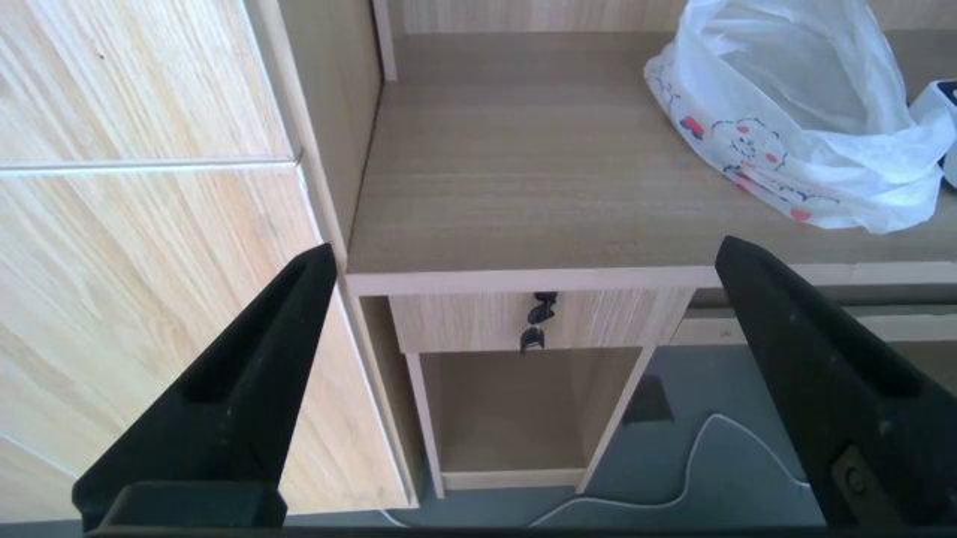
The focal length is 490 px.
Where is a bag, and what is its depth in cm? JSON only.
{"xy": [775, 81], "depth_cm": 60.8}
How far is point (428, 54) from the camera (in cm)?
67.6
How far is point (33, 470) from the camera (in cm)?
77.3
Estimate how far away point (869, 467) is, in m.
0.08
